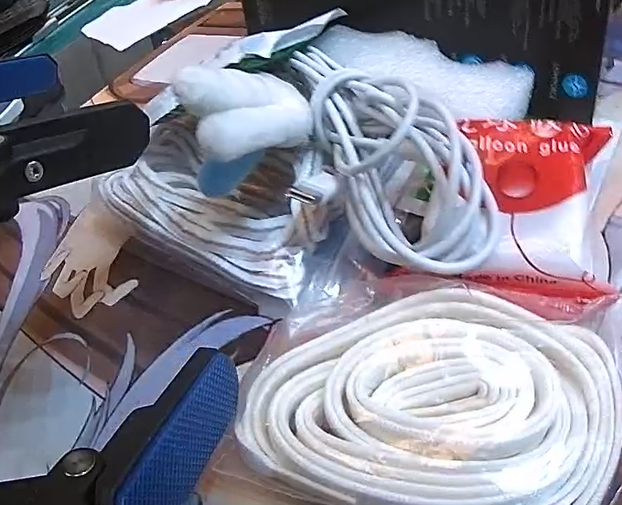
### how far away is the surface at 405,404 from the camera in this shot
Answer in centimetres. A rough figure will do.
In this image, the depth of the surface at 405,404 is roughly 11 cm.

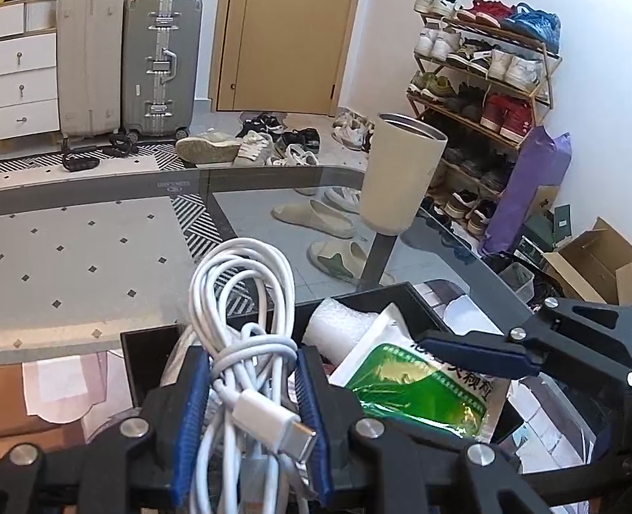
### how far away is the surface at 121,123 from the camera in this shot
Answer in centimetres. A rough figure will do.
In this image, the depth of the surface at 121,123 is roughly 151 cm.

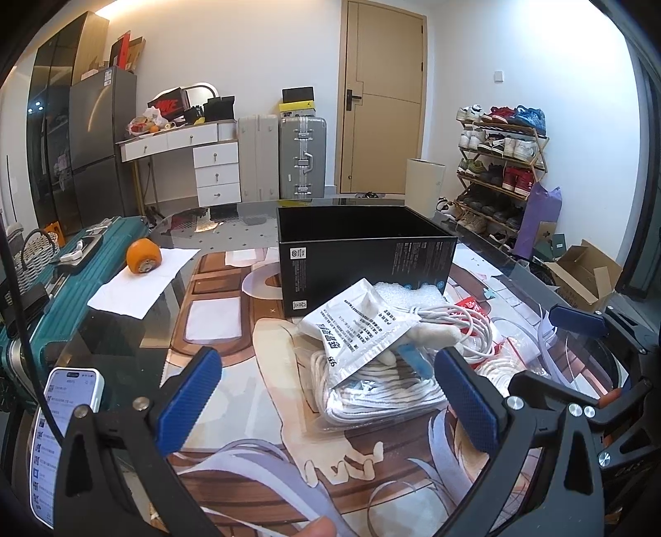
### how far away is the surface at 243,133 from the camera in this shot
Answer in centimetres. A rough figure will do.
In this image, the depth of the surface at 243,133 is roughly 154 cm.

